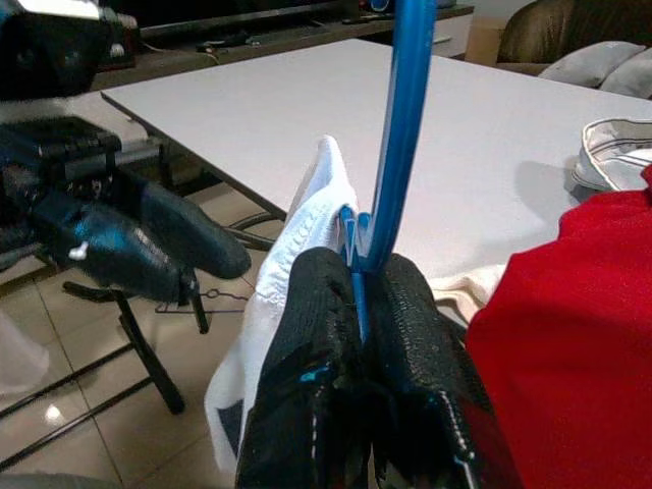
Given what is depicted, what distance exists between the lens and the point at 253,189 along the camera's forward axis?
443 millimetres

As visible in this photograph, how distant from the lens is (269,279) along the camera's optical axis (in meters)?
0.152

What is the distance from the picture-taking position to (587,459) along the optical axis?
8.42 inches

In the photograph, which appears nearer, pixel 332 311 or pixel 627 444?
pixel 332 311

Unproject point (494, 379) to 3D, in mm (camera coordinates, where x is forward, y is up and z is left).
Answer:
(258, -89, -108)

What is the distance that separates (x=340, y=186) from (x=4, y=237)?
0.426 ft

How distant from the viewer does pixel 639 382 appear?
199 mm

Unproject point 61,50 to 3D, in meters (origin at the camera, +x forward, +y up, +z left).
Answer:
(0.148, 0.069, 0.096)

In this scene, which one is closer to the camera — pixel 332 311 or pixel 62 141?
pixel 332 311

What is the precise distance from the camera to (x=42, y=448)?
3.089ft

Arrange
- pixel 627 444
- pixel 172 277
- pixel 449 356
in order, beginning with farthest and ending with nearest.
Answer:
pixel 627 444
pixel 172 277
pixel 449 356

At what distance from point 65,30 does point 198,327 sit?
3.750ft

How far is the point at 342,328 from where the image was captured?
0.210 feet

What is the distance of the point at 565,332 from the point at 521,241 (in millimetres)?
183

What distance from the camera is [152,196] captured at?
17.4cm

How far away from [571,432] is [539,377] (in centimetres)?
3.1

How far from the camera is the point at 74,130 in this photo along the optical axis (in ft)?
0.561

